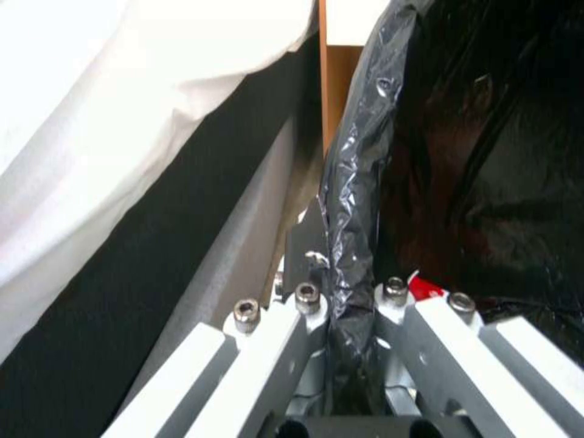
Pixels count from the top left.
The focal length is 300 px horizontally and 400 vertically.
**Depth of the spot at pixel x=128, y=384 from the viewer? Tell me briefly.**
About 25.2 centimetres from the camera.

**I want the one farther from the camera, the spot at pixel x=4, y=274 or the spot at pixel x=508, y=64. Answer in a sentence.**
The farther one is the spot at pixel x=508, y=64.

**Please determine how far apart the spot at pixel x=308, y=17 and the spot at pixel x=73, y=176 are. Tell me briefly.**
Looks like 43.6 centimetres.

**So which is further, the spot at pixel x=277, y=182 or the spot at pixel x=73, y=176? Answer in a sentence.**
The farther one is the spot at pixel x=277, y=182.

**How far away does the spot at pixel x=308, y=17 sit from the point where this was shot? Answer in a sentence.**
I'd estimate 49.3 centimetres.

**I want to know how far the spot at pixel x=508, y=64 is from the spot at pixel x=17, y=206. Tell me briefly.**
Close to 26.1 centimetres.

